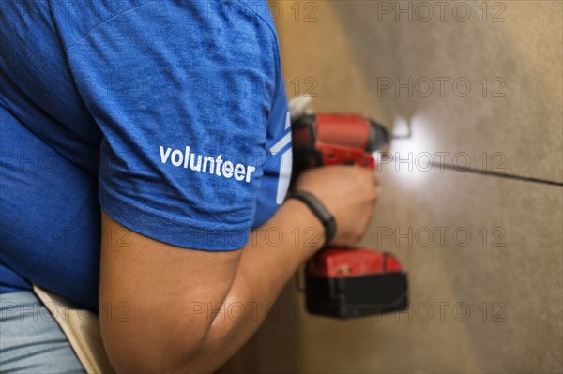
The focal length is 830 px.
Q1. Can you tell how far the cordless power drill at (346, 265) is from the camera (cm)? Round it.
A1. Looking through the camera, the cordless power drill at (346, 265) is about 91 centimetres away.

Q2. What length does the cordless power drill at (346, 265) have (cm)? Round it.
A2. Based on the photo, the length of the cordless power drill at (346, 265) is estimated at 23 centimetres.

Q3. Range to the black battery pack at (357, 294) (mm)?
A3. In this image, the depth of the black battery pack at (357, 294) is roughly 905 millimetres.

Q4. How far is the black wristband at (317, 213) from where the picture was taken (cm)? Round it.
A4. In this image, the depth of the black wristband at (317, 213) is roughly 87 centimetres.

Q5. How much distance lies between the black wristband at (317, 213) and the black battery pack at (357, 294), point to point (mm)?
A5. The segment joining the black wristband at (317, 213) and the black battery pack at (357, 294) has a length of 107 millimetres.

